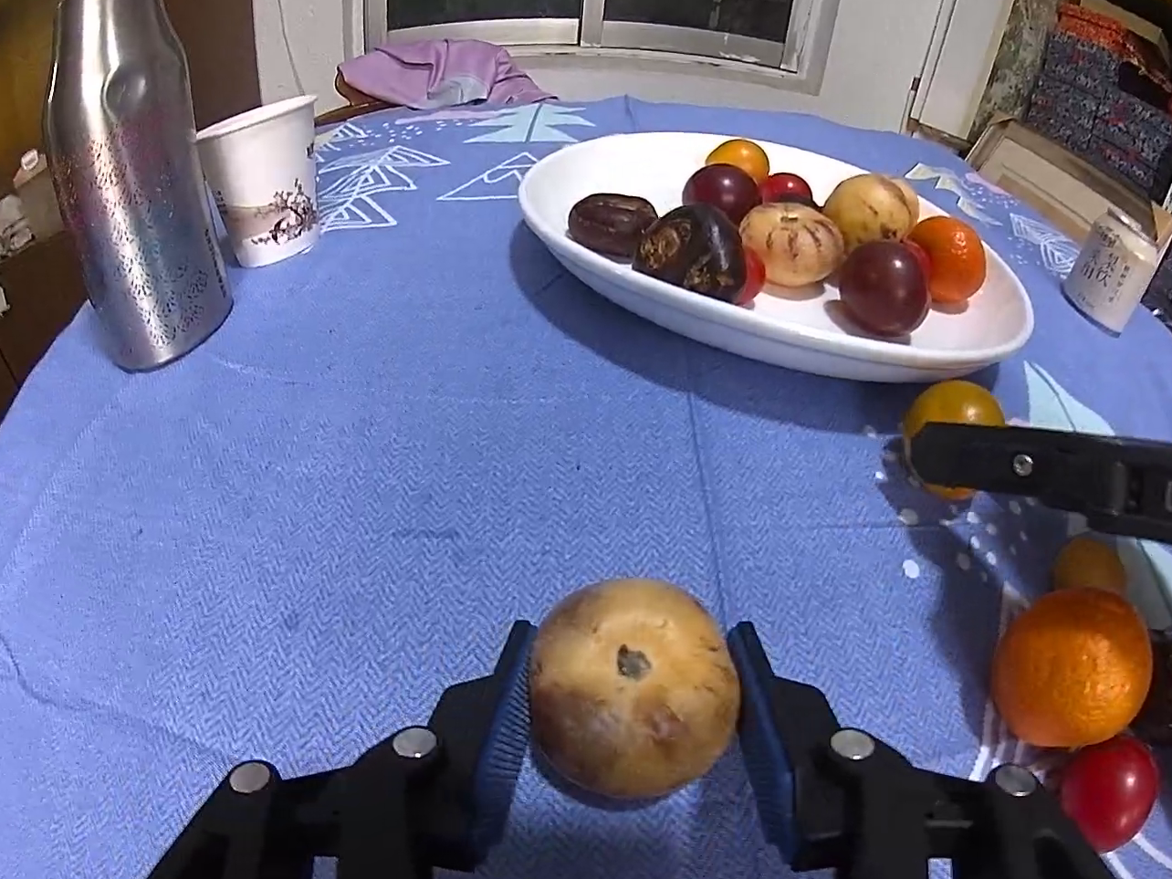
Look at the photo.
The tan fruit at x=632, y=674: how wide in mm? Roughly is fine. 40 mm.
